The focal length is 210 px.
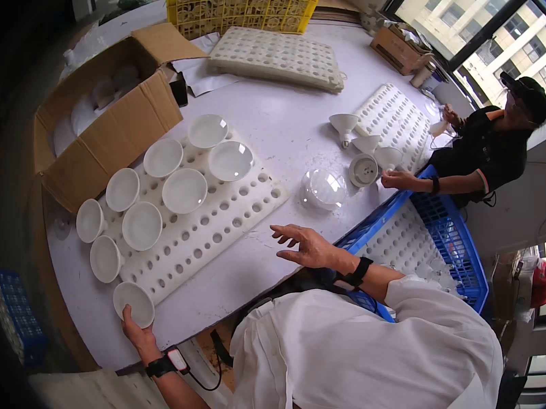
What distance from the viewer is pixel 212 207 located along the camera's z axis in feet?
1.872

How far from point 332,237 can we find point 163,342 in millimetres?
623

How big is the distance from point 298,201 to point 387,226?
46.8 cm

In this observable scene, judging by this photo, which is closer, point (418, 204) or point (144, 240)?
point (144, 240)

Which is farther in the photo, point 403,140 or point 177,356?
point 403,140

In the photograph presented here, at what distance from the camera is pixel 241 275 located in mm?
558

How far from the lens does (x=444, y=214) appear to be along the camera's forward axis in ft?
2.449

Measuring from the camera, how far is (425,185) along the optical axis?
546mm

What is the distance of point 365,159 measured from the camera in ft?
2.227

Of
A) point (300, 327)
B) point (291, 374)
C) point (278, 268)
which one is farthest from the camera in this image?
point (278, 268)

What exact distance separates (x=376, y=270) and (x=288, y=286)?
261mm

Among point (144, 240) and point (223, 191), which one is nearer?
point (144, 240)

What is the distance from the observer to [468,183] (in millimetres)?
482

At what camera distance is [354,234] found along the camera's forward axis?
730mm

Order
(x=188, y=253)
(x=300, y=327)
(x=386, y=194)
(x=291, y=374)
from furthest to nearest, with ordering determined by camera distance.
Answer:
(x=386, y=194), (x=188, y=253), (x=300, y=327), (x=291, y=374)

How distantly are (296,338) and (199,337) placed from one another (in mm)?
1034

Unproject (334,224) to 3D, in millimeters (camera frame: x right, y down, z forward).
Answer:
(197, 65, 650)

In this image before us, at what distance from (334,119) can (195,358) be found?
4.403 ft

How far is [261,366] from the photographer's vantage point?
0.219 metres

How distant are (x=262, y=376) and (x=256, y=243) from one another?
404mm

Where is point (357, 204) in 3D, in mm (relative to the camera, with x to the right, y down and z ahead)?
(290, 0, 685)

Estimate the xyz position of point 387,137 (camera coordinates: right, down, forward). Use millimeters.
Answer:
(486, -292, 776)

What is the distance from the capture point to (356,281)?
0.376 m
